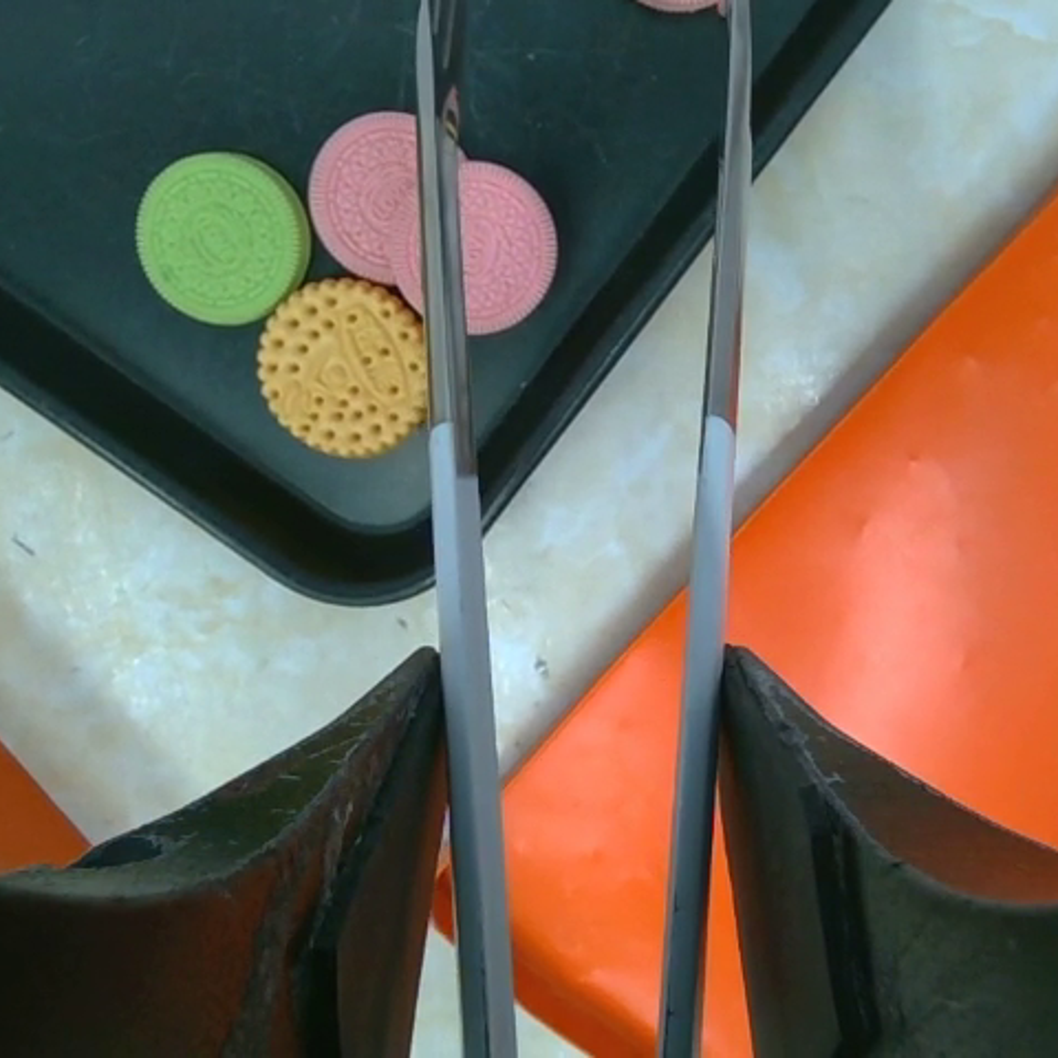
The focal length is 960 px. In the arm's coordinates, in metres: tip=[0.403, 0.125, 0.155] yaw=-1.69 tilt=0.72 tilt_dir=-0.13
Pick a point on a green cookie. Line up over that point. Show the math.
Green cookie: at (221, 236)
Going straight down, the gripper lands at: (588, 536)
Gap right in the image ~ -0.100 m
Gap up in the image ~ 0.083 m
Image right, in the arm's axes = (cos(yaw), sin(yaw)) = (cos(-1.69), sin(-1.69)) = (-0.119, -0.993)
Image up, in the arm's axes = (-sin(yaw), cos(yaw)) = (0.993, -0.119)
Move = gap right * image right + gap up * image up = -0.100 * (-0.119, -0.993) + 0.083 * (0.993, -0.119) = (0.094, 0.089) m
Goal = tip + move = (0.403, 0.125) + (0.094, 0.089) = (0.497, 0.214) m
Distance to move = sqrt(0.094**2 + 0.089**2) = 0.129 m
Lined up to begin with (within 0.02 m)? 0.129 >= 0.02, so no
